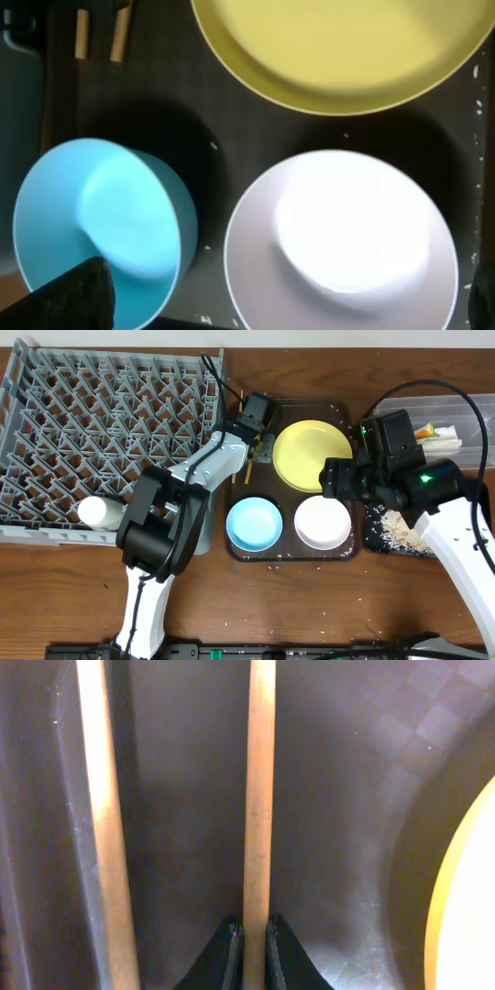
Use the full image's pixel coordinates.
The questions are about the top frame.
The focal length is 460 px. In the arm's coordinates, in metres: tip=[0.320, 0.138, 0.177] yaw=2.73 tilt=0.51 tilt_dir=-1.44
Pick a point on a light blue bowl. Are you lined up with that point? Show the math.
Light blue bowl: at (106, 231)
Spot straight below the gripper: (371, 192)
Error right in the picture ≈ -0.183 m
Error up in the picture ≈ -0.035 m
Picture right, in the arm's axes = (cos(yaw), sin(yaw)) = (cos(2.73), sin(2.73)) = (-0.916, 0.400)
Picture up, in the arm's axes = (-sin(yaw), cos(yaw)) = (-0.400, -0.916)
Move = error right × picture right + error up × picture up = -0.183 × (-0.916, 0.400) + (-0.035) × (-0.400, -0.916) = (0.182, -0.041) m
Target = tip + move = (0.320, 0.138) + (0.182, -0.041) = (0.502, 0.097) m
Distance to move = √(0.182² + (-0.041)²) = 0.187 m
Lined up (within 0.02 m)? 0.187 ≥ 0.02, so no
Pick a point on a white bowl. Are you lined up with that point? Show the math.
White bowl: at (341, 261)
Spot straight below the gripper: (371, 192)
Error right in the picture ≈ -0.018 m
Error up in the picture ≈ -0.042 m
Picture right, in the arm's axes = (cos(yaw), sin(yaw)) = (cos(2.73), sin(2.73)) = (-0.916, 0.400)
Picture up, in the arm's axes = (-sin(yaw), cos(yaw)) = (-0.400, -0.916)
Move = error right × picture right + error up × picture up = -0.018 × (-0.916, 0.400) + (-0.042) × (-0.400, -0.916) = (0.033, 0.031) m
Target = tip + move = (0.320, 0.138) + (0.033, 0.031) = (0.353, 0.169) m
Distance to move = √(0.033² + 0.031²) = 0.045 m
Lined up (within 0.02 m)? 0.045 ≥ 0.02, so no
